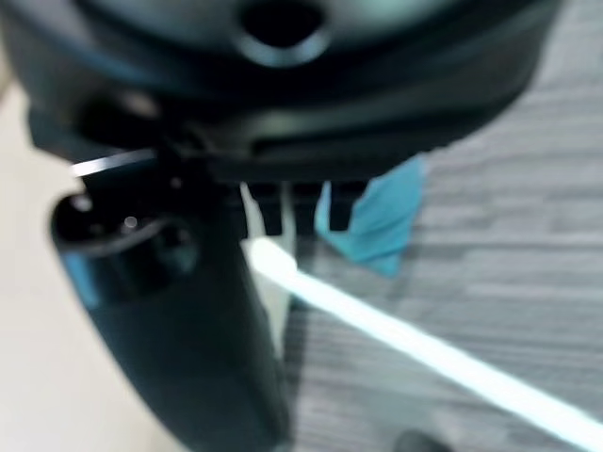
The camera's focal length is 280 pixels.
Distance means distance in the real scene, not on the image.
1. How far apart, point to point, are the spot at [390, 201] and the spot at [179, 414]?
around 45 cm
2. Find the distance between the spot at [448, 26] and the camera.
around 4 cm
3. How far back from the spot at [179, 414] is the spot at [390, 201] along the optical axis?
around 40 cm
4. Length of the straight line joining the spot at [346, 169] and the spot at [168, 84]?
around 4 cm
